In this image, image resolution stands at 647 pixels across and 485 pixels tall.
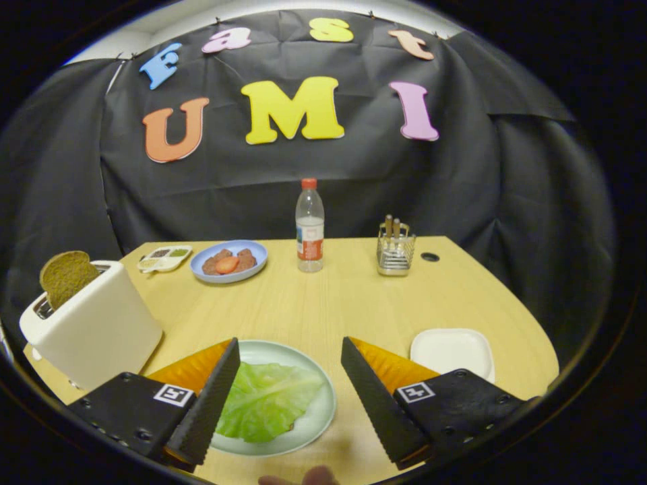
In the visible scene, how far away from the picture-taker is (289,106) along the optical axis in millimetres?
638

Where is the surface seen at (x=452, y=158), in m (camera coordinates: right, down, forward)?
(0.564, -0.405, 0.734)

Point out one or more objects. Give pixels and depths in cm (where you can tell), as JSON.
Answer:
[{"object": "white toaster", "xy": [95, 330]}, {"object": "wooden table", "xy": [330, 302], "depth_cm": 40.0}, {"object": "wire utensil holder", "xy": [396, 248]}, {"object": "white tray", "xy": [451, 351], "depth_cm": 24.1}, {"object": "brown bread slice", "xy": [65, 275]}, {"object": "lettuce leaf", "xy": [266, 400], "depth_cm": 17.0}]

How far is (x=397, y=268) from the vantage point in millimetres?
482

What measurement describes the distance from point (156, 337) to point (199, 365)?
261 mm

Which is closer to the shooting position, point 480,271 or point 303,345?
point 303,345

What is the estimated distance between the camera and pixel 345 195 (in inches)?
31.28

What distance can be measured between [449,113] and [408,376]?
1056 millimetres

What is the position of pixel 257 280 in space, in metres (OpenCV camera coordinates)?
(-0.150, 0.101, 0.477)

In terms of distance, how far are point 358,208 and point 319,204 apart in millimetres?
391

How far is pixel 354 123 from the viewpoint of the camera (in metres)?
0.686

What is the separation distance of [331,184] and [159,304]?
2.283 feet

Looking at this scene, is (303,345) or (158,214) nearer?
(303,345)

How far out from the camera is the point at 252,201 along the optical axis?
2.490 feet

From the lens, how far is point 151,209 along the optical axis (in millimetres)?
688

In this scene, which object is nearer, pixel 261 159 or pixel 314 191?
pixel 314 191

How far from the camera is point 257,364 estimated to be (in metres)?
0.237

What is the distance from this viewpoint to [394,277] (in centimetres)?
48.1
